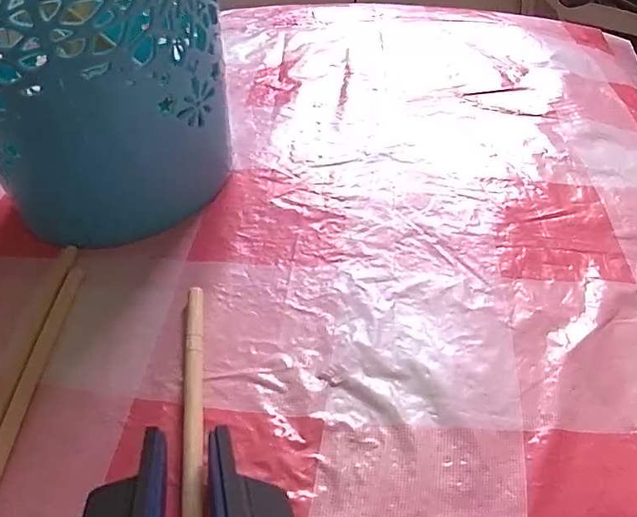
<question>In terms of distance to the camera, which is greater: the single chopstick near 191,379 or the surface at 110,186?</question>
<answer>The surface at 110,186</answer>
<question>distance from the single chopstick near 191,379 to the basket near 65,37? Answer in millimeters.</question>
<answer>106 millimeters</answer>
<question>what is distance of the table near 481,279 to the camera
Answer in millimeters.</question>
<answer>167 millimeters</answer>
<question>Distance from camera: which is greater, the surface at 400,292 or the basket near 65,37?</question>
<answer>The surface at 400,292</answer>
<question>between the surface at 410,79 and the surface at 385,319 which is further from camera</question>
<answer>The surface at 410,79</answer>
<question>Looking at this photo, what's the depth of the surface at 21,483? Answer in millimeters.</question>
<answer>114 millimeters</answer>
<question>Distance of the surface at 106,297 from the lens? Answer in millimeters.</question>
<answer>166 millimeters</answer>
